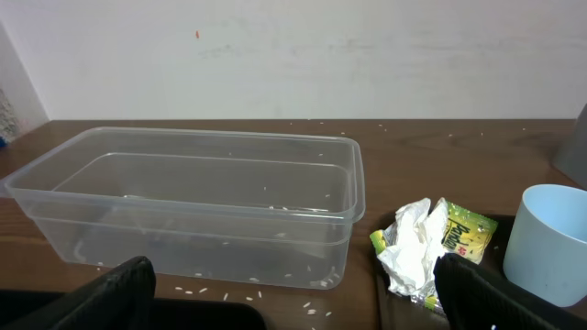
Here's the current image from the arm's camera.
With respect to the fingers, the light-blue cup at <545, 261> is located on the right.
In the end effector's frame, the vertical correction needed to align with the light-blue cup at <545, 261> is 10 centimeters down.
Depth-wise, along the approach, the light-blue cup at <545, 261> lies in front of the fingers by 10 centimeters.
